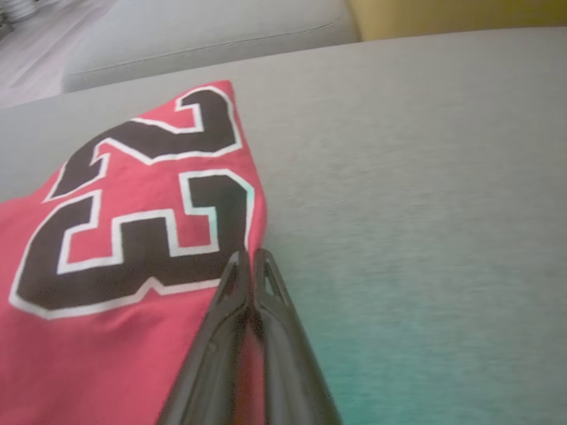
Q1. Depth to pixel 18,91, please.
A1. Estimated at 135.8 cm.

Q2. Depth of pixel 535,62 from the viewer?
A2. Looks like 26.7 cm.

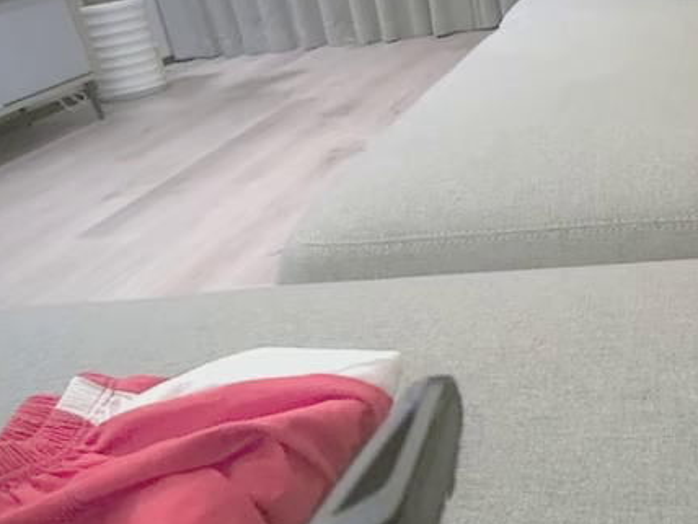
Q3. Depth to pixel 304,497, please.
A3. Estimated at 32.2 cm.

Q4. Depth of pixel 605,115 from the viewer?
A4. Looks like 85.3 cm.

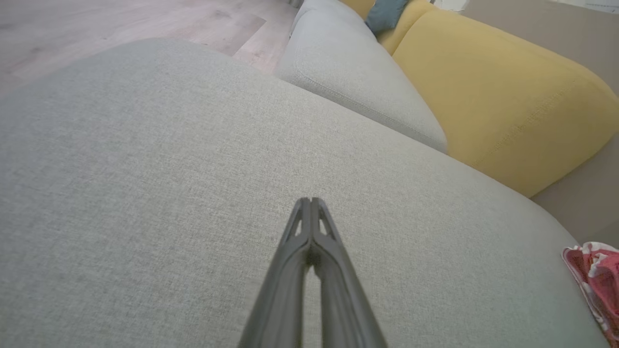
Q5. Depth to pixel 361,268, please.
A5. Estimated at 21.2 cm.

Q6. Depth of pixel 507,200 from the viewer?
A6. Looks like 46.7 cm.

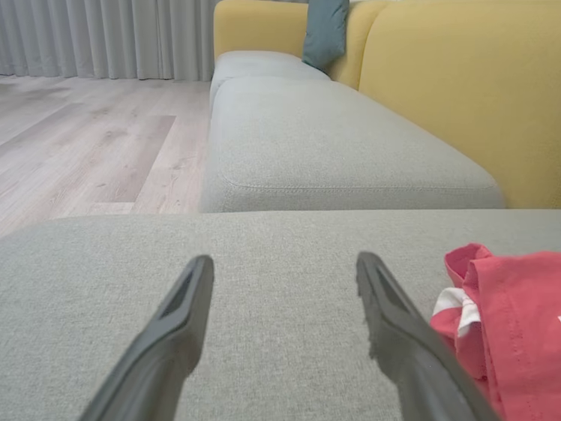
Q7. Depth to pixel 28,202, please.
A7. Estimated at 120.7 cm.

Q8. Depth of pixel 304,165 from the viewer?
A8. Looks like 64.8 cm.

